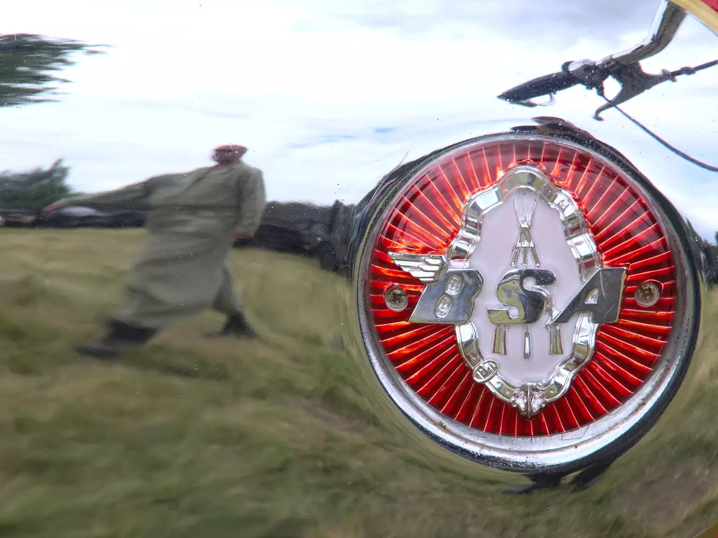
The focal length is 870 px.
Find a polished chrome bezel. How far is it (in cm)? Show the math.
Pixel: (565, 441)
Opposite edges: (367, 359), (698, 323)
Size in pixels = √((698 - 367)² + (359 - 323)²) = 333 px
Actual size ≈ 8.9 cm
Depth = focal length · actual size / size in pixels = 870 · 8.9 / 333 = 23.3 cm
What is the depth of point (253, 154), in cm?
22.5
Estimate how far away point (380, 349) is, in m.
0.23
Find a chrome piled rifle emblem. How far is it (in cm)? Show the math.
Pixel: (519, 289)
Opposite edges: (505, 172), (535, 415)
Size in pixels = √((535 - 505)² + (415 - 172)²) = 245 px
Actual size ≈ 6.3 cm
Depth = focal length · actual size / size in pixels = 870 · 6.3 / 245 = 22.4 cm
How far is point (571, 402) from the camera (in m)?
0.23
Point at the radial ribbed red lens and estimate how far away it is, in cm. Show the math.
Pixel: (612, 239)
Opposite edges: (371, 268), (674, 301)
Size in pixels = √((674 - 371)² + (301 - 268)²) = 305 px
Actual size ≈ 8.0 cm
Depth = focal length · actual size / size in pixels = 870 · 8.0 / 305 = 22.8 cm
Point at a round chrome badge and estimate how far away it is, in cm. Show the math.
Pixel: (527, 300)
Opposite edges: (406, 175), (650, 424)
Size in pixels = √((650 - 406)² + (424 - 175)²) = 349 px
Actual size ≈ 9.1 cm
Depth = focal length · actual size / size in pixels = 870 · 9.1 / 349 = 22.7 cm
